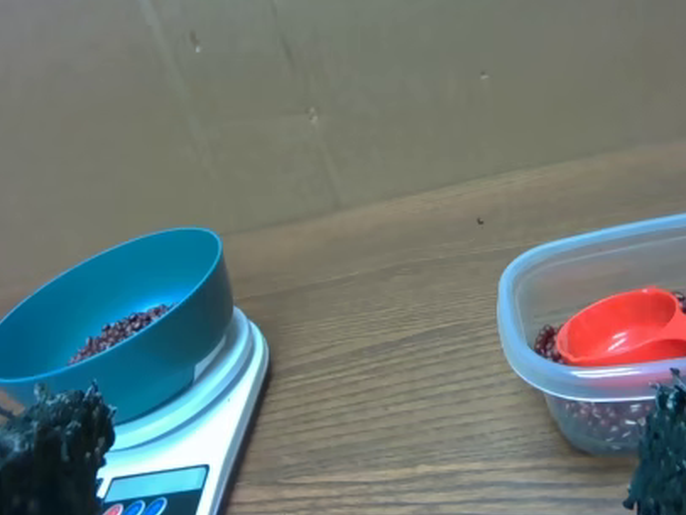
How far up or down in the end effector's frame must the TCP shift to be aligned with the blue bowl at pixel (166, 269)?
Down by 154 mm
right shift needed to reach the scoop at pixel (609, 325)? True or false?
True
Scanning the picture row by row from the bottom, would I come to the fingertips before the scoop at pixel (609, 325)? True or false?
True
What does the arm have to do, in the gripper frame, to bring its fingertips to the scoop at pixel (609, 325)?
Right by 127 mm, down by 110 mm, forward by 183 mm
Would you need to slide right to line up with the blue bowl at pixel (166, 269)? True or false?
False
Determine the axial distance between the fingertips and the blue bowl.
About 320 mm
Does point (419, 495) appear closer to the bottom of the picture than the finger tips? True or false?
True
